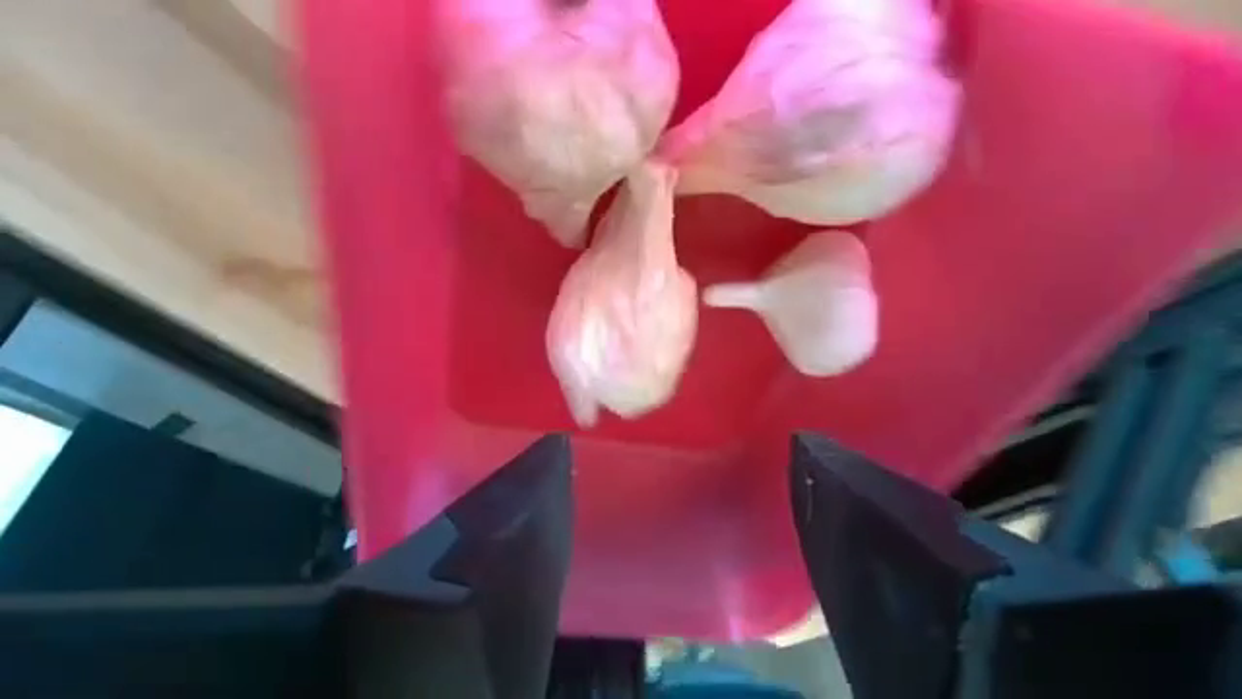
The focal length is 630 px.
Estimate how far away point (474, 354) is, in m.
0.192
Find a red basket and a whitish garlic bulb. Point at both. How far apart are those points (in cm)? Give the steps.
Red basket: at (1076, 210), depth ≈ 10.1 cm
Whitish garlic bulb: at (563, 65), depth ≈ 10.2 cm
Offset in the image plane ≈ 8.6 cm
Depth offset = 10.2 − 10.1 = 0.1 cm
Straight-line distance = √(offset in the image plane² + depth offset²) = √(8.6² + 0.1²) = 8.6 cm
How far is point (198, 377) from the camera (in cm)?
20.2
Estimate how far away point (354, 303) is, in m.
0.098
